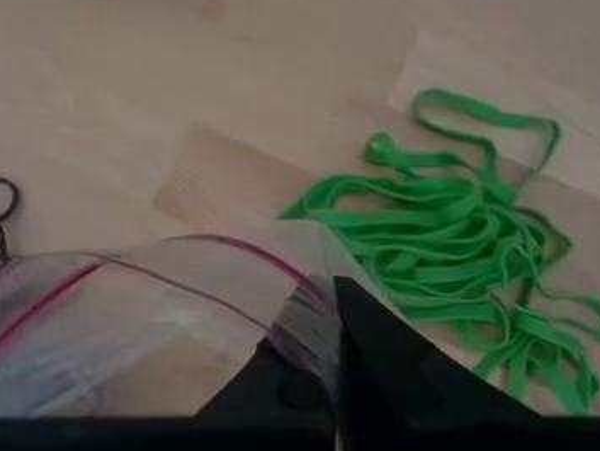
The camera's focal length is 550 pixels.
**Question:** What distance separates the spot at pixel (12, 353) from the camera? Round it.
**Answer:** Approximately 0.24 m.

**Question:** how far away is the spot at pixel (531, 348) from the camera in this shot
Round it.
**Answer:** About 0.23 m.

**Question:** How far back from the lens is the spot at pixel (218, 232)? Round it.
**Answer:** The spot at pixel (218, 232) sits about 0.24 m away.

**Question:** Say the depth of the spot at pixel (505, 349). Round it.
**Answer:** It's about 0.23 m away.

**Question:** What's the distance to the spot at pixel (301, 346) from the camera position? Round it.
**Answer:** Maybe 0.08 m.

